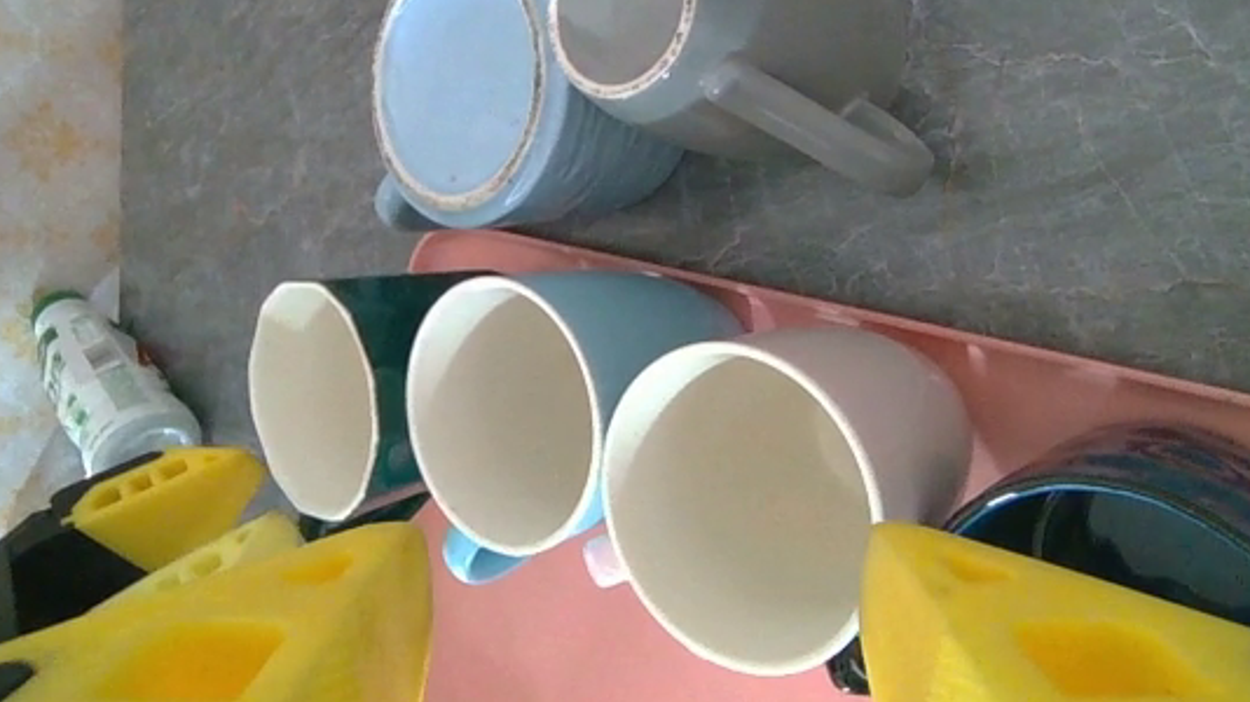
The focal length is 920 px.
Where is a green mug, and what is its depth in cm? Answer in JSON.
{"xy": [331, 352], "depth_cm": 32.1}
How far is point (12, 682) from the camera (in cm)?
6.1
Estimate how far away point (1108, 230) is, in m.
0.267
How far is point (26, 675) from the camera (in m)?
0.062
